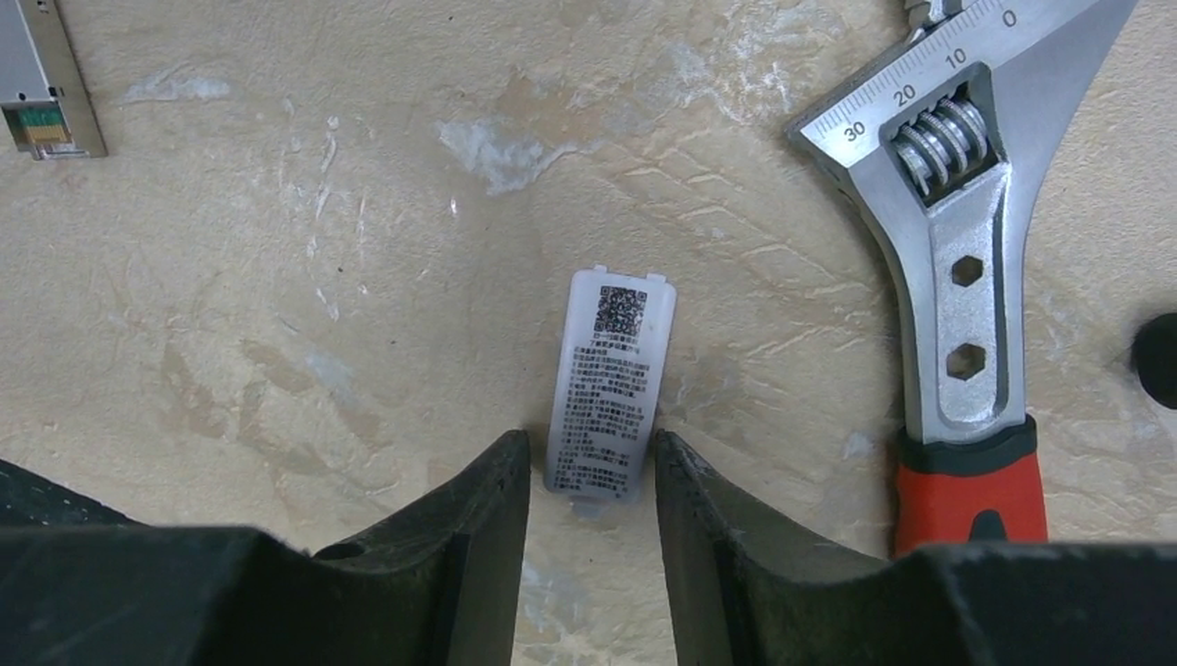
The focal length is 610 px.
[request] For a 50 mm opening, is the small white cover narrow enough?
[reply] Yes.
[request] From the camera's point of view, which is nearer: the red-handled adjustable wrench or the small white cover?
[reply] The red-handled adjustable wrench.
